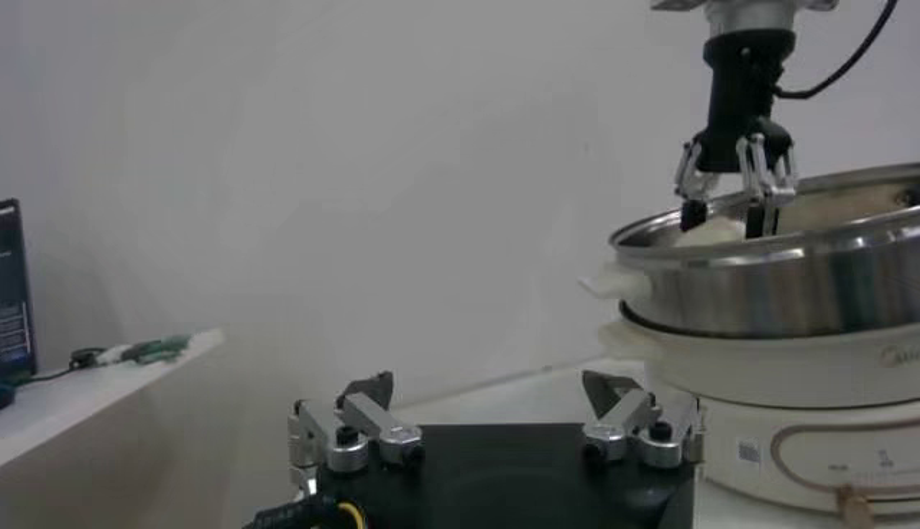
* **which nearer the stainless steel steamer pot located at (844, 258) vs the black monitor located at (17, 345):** stainless steel steamer pot
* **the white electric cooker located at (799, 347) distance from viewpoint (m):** 0.323
